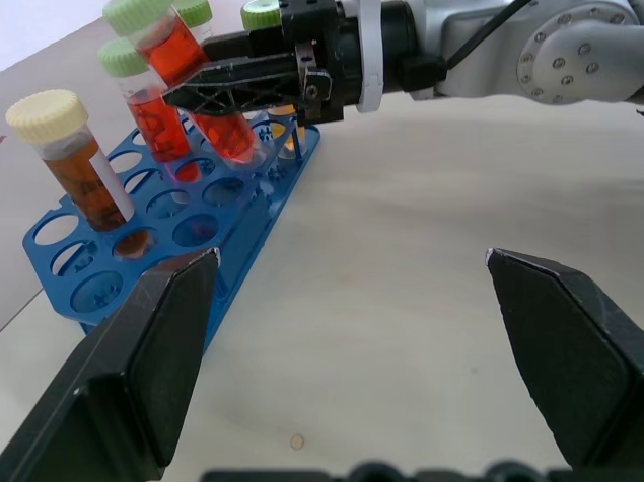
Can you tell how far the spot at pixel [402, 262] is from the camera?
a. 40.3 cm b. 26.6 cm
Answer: b. 26.6 cm
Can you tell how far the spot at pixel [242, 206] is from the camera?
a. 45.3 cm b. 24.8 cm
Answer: b. 24.8 cm
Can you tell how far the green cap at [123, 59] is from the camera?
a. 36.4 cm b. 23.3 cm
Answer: b. 23.3 cm
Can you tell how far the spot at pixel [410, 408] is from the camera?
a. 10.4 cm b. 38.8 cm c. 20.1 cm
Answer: c. 20.1 cm
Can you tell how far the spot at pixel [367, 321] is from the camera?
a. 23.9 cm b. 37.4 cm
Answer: a. 23.9 cm
